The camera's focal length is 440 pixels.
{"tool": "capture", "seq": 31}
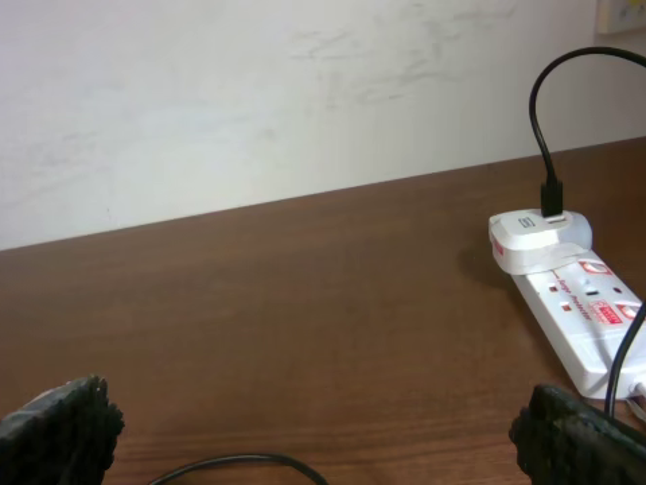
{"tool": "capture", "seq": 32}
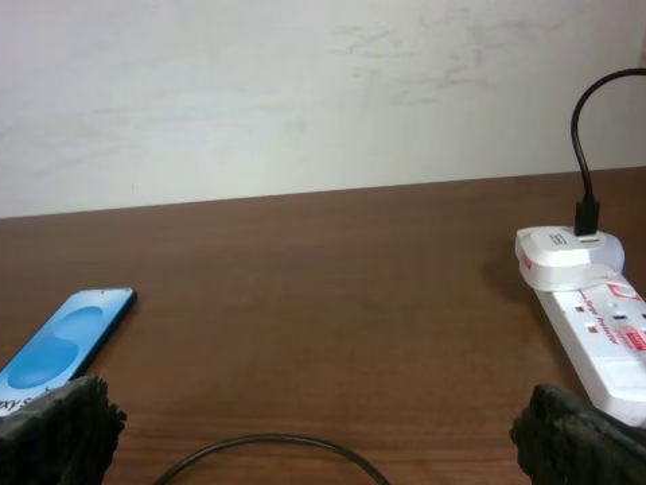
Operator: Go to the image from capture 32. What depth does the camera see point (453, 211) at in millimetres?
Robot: 537 millimetres
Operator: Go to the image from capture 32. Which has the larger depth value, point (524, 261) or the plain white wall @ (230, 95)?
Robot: The plain white wall @ (230, 95)
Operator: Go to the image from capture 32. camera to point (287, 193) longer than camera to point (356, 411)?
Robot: Yes
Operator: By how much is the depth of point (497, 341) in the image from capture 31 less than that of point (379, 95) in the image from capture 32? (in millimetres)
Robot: 240 millimetres
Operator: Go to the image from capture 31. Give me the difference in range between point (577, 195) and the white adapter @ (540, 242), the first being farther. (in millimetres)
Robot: 156 millimetres
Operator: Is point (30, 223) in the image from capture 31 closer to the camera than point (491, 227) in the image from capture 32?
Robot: No
